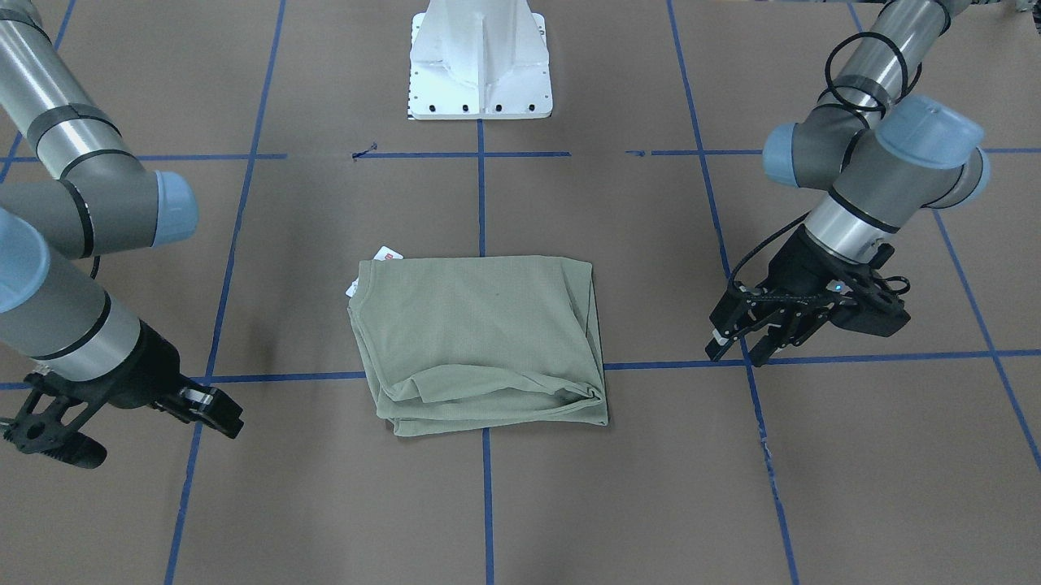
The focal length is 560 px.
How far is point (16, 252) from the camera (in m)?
0.393
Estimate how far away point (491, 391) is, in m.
0.786
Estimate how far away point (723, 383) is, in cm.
84.3
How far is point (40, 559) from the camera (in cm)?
70.3
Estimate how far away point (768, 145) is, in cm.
69.1
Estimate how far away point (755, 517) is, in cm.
75.8
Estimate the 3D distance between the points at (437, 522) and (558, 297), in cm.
35.3
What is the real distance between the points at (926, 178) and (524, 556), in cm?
61.4
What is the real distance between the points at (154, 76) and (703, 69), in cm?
104.4
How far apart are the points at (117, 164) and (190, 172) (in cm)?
45.2
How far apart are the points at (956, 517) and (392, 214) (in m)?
0.942
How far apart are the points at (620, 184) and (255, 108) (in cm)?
67.0
